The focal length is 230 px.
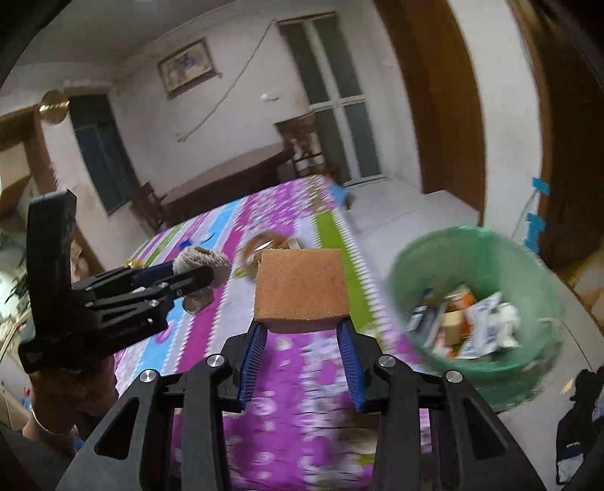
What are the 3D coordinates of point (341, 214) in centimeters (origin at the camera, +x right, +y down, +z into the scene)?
(7.7, -8.4, 43.9)

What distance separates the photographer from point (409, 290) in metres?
0.33

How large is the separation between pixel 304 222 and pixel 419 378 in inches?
16.16

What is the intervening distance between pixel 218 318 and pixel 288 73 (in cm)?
250.2

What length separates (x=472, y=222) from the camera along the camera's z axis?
140.8 cm

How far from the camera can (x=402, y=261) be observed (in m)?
0.31

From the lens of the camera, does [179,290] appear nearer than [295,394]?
Yes

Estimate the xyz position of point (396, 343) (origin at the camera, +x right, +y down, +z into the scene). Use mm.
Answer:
(88, 78, 193)

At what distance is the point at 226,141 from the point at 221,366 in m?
2.58

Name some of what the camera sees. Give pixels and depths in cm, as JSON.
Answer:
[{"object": "orange-brown sponge block", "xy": [301, 289], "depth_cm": 11.6}, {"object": "green bin", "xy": [434, 264], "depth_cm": 34.6}, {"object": "sock", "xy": [200, 260], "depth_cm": 18.7}]

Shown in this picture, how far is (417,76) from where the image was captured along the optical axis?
1349mm

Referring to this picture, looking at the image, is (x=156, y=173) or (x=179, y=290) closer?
(x=179, y=290)

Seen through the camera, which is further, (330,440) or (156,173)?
(156,173)

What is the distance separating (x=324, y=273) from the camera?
12.1 centimetres

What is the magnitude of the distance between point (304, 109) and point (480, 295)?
2.39 m

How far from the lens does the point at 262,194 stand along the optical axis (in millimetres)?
739

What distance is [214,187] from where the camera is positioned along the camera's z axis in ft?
4.34

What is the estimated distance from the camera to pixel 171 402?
6.0 centimetres
